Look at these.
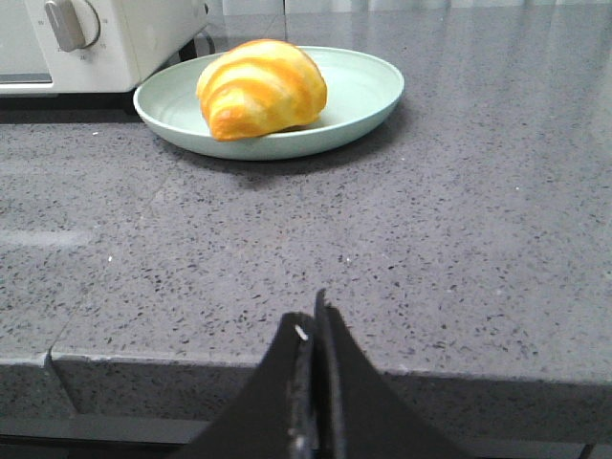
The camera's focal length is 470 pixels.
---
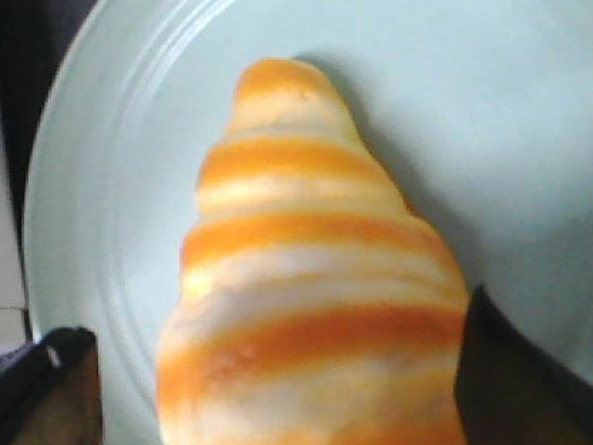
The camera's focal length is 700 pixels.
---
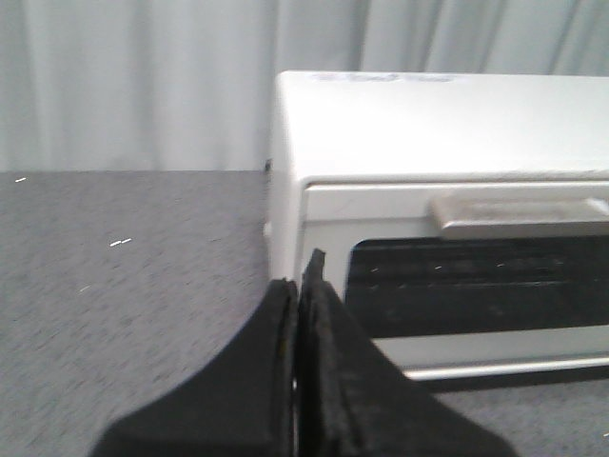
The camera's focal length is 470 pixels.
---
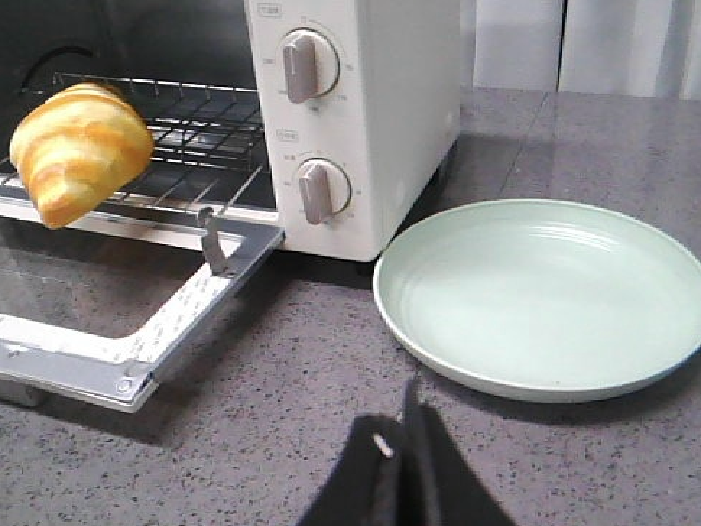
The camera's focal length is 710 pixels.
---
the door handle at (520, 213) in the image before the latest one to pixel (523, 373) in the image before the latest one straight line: 205 millimeters
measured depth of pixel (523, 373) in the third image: 402 millimeters
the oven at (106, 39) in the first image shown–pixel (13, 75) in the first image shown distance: 86 millimeters
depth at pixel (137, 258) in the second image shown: 238 millimeters
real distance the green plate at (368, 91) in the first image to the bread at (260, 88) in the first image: 141 millimeters
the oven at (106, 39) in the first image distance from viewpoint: 328 millimeters
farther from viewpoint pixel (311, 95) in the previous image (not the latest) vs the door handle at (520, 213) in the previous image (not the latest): pixel (311, 95) in the previous image (not the latest)
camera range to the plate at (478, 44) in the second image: 189 millimeters
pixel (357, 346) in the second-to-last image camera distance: 85 millimeters
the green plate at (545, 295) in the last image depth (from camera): 441 millimeters
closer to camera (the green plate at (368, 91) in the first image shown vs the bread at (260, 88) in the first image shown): the bread
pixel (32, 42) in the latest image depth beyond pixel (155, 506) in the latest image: 252 millimeters
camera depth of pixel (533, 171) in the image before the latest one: 279 millimeters
